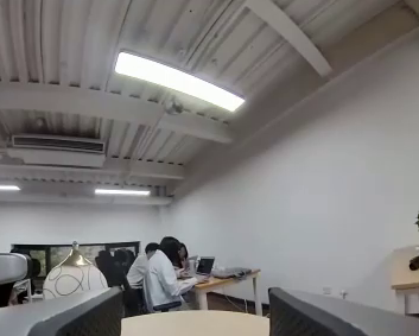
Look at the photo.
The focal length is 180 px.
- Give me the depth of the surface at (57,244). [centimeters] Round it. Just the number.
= 325
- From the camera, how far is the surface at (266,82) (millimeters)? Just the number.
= 2321
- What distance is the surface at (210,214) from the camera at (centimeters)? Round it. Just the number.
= 341
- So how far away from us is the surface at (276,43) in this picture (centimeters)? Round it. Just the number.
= 180
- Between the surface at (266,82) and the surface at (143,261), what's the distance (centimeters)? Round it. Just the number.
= 292
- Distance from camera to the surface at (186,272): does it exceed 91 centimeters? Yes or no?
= yes
